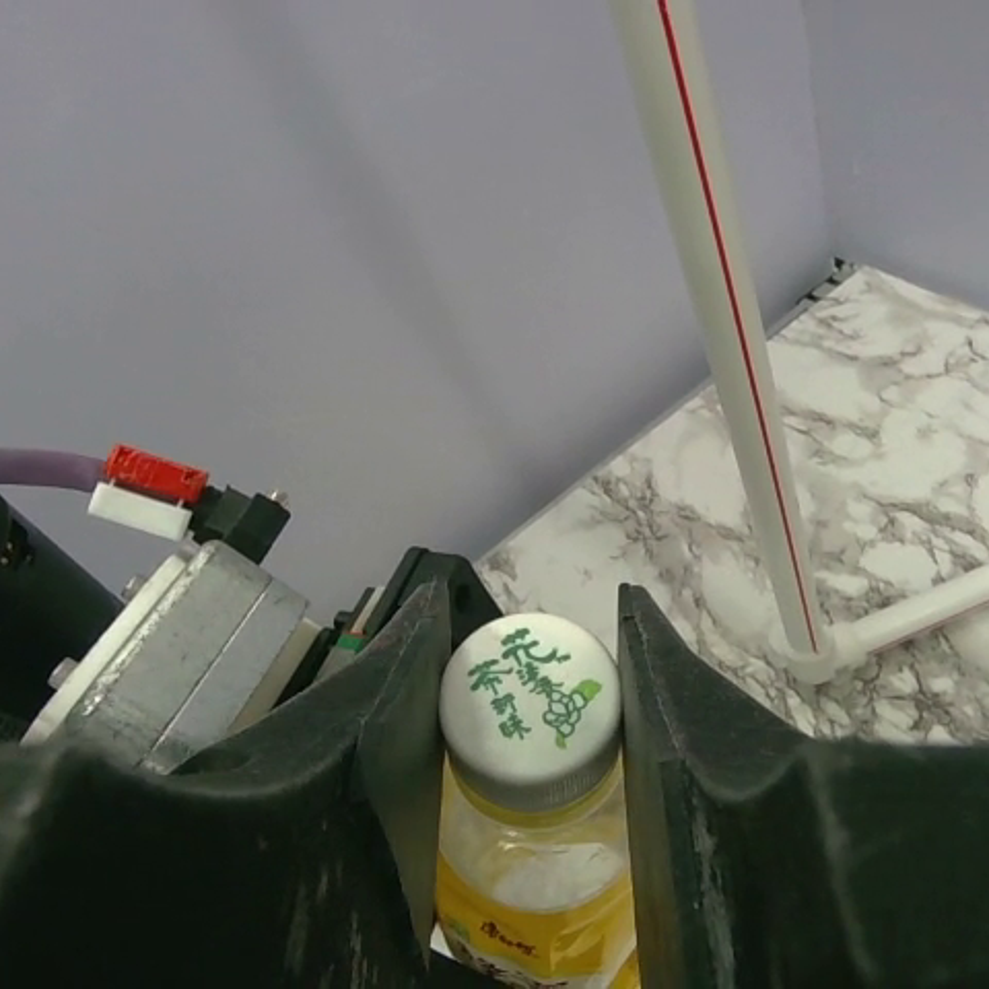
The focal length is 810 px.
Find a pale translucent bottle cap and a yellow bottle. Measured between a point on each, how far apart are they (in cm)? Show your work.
Pale translucent bottle cap: pixel (530, 689), depth ≈ 12.1 cm
Yellow bottle: pixel (534, 887), depth ≈ 15.5 cm
Difference in the image plane ≈ 4.6 cm
Depth difference = 15.5 − 12.1 = 3.4 cm
Distance = √(difference in the image plane² + depth difference²) = √(4.6² + 3.4²) = 5.7 cm
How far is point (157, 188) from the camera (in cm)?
47.5
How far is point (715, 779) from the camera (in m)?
0.06
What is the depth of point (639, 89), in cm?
24.7
